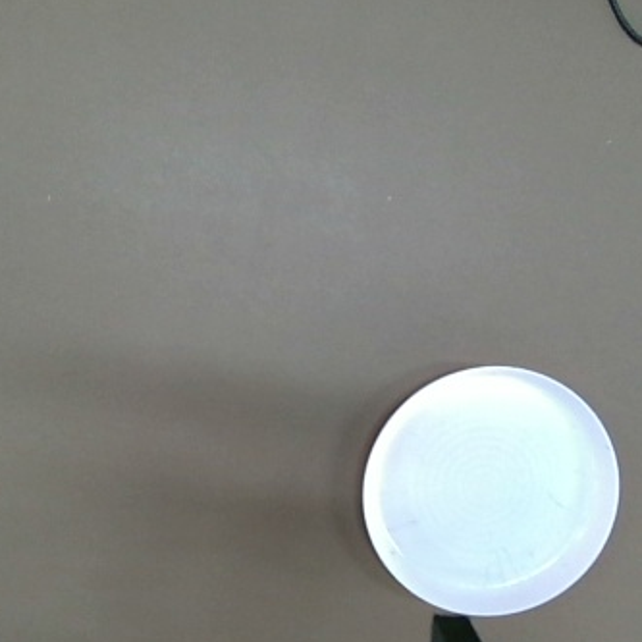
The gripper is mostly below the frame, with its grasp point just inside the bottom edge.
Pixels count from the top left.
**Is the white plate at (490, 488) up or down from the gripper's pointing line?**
down

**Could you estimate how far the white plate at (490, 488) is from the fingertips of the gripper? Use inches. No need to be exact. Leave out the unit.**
17

